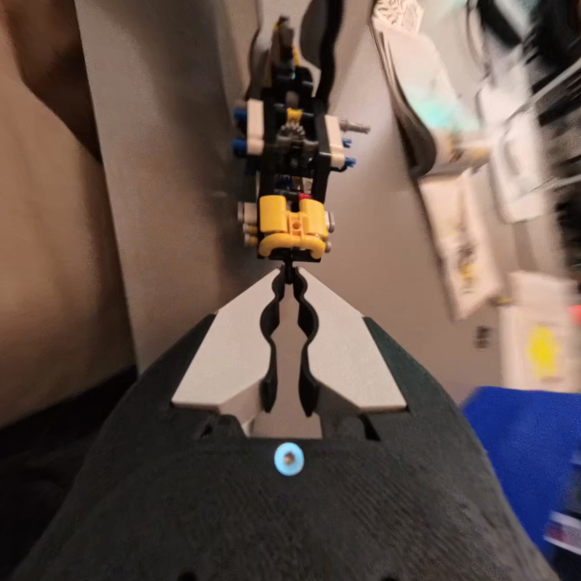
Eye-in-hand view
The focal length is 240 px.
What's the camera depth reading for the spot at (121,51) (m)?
0.158

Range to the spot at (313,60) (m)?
0.174

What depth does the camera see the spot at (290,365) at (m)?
0.191

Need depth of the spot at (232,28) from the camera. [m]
0.125

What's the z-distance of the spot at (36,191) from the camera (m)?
0.158

